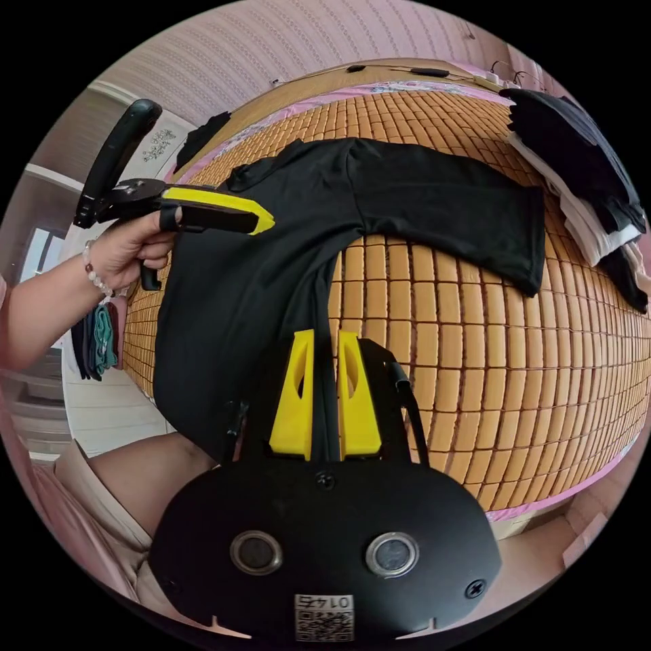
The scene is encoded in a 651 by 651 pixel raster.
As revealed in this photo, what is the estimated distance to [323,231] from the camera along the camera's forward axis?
222mm

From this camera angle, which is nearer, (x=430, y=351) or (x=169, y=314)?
(x=430, y=351)

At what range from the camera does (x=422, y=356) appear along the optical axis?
17.7cm

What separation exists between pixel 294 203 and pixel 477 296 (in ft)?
0.959

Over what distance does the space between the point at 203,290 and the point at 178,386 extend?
200mm

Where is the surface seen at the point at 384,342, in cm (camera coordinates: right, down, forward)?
(5.8, 0.9, 19.3)

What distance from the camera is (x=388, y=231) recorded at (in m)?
0.204

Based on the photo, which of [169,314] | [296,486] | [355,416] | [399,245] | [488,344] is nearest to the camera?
[296,486]

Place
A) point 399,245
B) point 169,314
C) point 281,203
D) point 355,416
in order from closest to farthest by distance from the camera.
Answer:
point 355,416, point 399,245, point 281,203, point 169,314

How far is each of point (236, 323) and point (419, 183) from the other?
325 mm

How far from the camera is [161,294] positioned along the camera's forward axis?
419mm

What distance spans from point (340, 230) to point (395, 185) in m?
0.105

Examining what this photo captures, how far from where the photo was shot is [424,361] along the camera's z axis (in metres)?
0.176

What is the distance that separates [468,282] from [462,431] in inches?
6.09

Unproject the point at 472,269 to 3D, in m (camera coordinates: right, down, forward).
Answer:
(0.156, -0.070, 0.165)

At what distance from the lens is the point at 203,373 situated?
28.5cm

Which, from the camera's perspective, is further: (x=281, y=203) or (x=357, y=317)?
(x=281, y=203)

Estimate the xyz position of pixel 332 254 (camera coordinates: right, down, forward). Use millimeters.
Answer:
(5, -96, 221)

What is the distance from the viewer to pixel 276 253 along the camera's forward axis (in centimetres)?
24.8

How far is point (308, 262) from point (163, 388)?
0.437m

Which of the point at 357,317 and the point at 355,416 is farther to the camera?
the point at 357,317

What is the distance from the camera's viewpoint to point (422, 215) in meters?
0.189

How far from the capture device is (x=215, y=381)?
0.271 m
